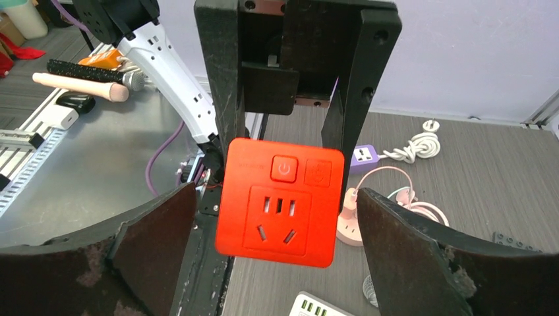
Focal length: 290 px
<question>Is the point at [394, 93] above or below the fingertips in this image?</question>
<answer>In the image, the point at [394, 93] is above the fingertips.</answer>
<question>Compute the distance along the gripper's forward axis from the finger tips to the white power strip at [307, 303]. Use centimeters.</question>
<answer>Close to 2.3 cm.</answer>
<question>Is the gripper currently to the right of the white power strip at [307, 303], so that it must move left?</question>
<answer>No</answer>
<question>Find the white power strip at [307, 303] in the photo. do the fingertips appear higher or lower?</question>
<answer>The fingertips are higher in the photo.</answer>
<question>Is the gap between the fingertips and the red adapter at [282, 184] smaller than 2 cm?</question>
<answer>Yes</answer>
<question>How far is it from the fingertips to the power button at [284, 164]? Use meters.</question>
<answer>approx 0.016 m</answer>
